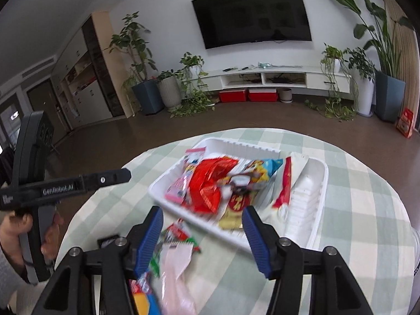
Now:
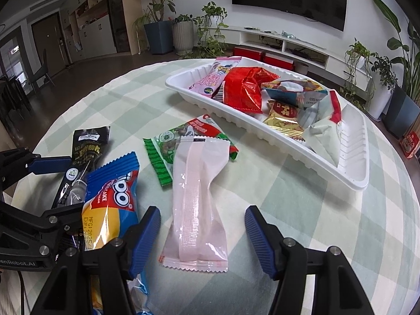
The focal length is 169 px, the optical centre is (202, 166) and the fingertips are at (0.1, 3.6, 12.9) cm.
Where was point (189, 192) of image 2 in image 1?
[167, 283]
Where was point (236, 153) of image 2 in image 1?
[200, 250]
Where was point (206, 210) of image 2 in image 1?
[176, 293]
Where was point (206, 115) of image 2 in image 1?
[180, 219]
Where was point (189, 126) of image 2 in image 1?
[169, 230]
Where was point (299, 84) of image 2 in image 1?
[246, 175]
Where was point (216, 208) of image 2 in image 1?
[188, 288]
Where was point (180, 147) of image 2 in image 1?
[162, 253]
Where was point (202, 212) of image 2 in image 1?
[174, 294]
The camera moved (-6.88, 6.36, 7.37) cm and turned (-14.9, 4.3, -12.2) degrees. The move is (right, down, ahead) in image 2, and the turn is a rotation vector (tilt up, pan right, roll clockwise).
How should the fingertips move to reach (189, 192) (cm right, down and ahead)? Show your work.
Match in image 1: (167, 283)
Lens distortion: too large to triangulate
Estimated depth ≈ 11.7 cm
Right of the camera = (x - centre x) × depth / focal length = (189 - 202) × 11.7 / 169 = -0.9 cm
Down from the camera = (y - centre y) × depth / focal length = (192 - 166) × 11.7 / 169 = 1.8 cm
From the fingertips = (right, down, depth) - fingertips = (-0.9, 1.8, 11.7) - (0.1, 3.6, 12.9) = (-1.0, -1.8, -1.2) cm
If I closed now, would that point be between the fingertips? no
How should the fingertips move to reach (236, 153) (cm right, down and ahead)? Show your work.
Match in image 1: (200, 250)
Lens distortion: small
Corrected for the turn = (200, 250) rotated by (14.9, -4.3, 12.2) degrees = (176, 198)
Parallax in x = 176 - 236 = -60 px
Pixels from centre = 176 - 202 = -26 px
Depth = (focal length × move right - pixels from centre × move ahead) / parallax = (169 × (-6.88) - (-26) × 7.37) / (-60) = (-1162.72 - (-191.62)) / (-60) = -971.1 / (-60) = 16.2 cm
Right of the camera ≈ 3.4 cm
Down from the camera ≈ -1.2 cm
From the fingertips = (right, down, depth) - fingertips = (3.4, -1.2, 16.2) - (0.1, 3.6, 12.9) = (3.3, -4.8, 3.3) cm
If I closed now, would that point be between the fingertips? no
